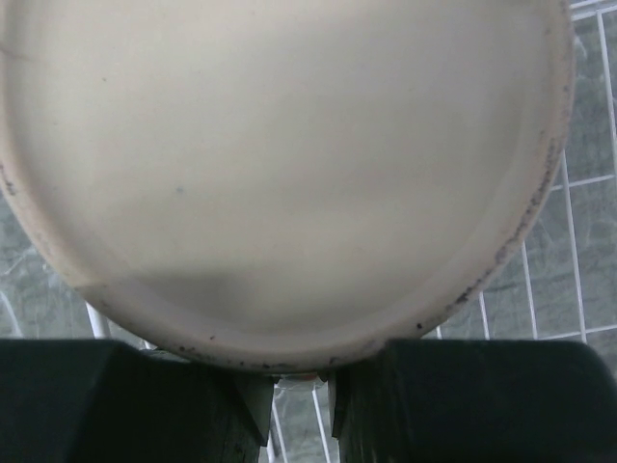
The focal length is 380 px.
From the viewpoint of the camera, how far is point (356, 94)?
2.54 inches

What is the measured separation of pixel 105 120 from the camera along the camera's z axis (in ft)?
0.21

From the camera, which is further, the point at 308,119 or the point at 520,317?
the point at 520,317

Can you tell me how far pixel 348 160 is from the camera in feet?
0.21

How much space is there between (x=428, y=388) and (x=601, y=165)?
0.28 metres

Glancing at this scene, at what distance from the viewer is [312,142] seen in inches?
2.54

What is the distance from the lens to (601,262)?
25.1cm

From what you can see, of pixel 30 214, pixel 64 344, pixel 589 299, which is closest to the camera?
pixel 64 344

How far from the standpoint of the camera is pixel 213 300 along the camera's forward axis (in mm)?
63

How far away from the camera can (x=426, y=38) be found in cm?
6.4

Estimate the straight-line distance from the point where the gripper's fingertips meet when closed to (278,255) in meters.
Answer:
0.09

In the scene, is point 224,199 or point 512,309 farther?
point 512,309

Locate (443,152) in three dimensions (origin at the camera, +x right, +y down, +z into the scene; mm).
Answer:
(22, -13, 64)

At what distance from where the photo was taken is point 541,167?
0.205ft

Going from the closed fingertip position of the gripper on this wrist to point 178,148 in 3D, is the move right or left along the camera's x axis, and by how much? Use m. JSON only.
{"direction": "left", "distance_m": 0.018}

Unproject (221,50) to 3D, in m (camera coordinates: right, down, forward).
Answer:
(-0.016, -0.031, 0.065)

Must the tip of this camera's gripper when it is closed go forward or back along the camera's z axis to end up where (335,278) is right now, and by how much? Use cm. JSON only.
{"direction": "back", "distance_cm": 8.6}

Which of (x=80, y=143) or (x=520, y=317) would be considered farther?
(x=520, y=317)

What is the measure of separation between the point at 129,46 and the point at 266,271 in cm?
4.6

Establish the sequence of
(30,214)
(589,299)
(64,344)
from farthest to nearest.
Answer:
(589,299) > (30,214) > (64,344)

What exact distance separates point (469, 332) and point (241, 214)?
245mm

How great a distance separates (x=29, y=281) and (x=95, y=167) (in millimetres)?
286

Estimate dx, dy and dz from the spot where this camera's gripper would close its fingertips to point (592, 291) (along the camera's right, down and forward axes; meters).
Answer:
(0.193, 0.024, 0.105)

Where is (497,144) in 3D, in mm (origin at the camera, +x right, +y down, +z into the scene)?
(31, -15, 64)

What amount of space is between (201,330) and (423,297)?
0.04 meters

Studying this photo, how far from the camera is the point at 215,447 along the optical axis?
45mm
